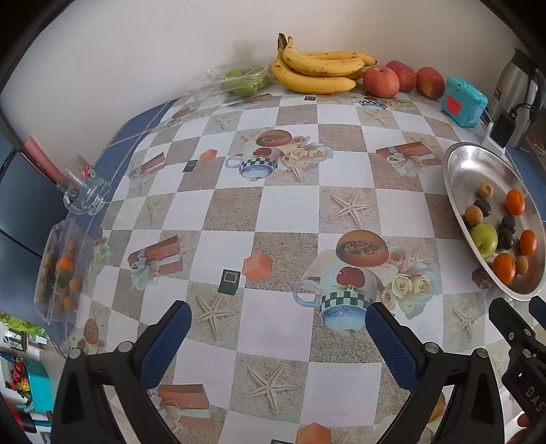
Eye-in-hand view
Is the camera more than 10 centimetres away from the point at (230,248)? Return a boolean. true
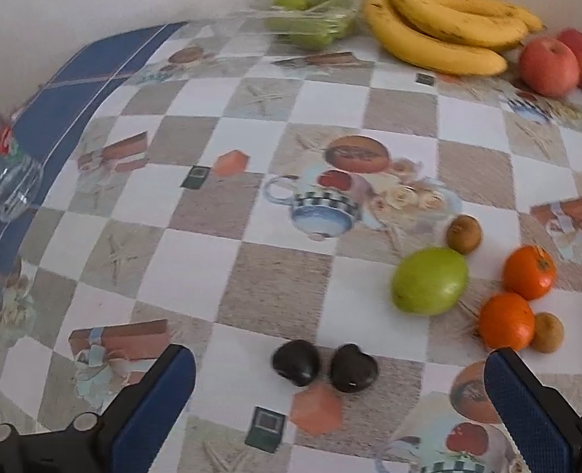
Is the camera more than 20 centimetres away from the point at (307,146)? Return a boolean. true
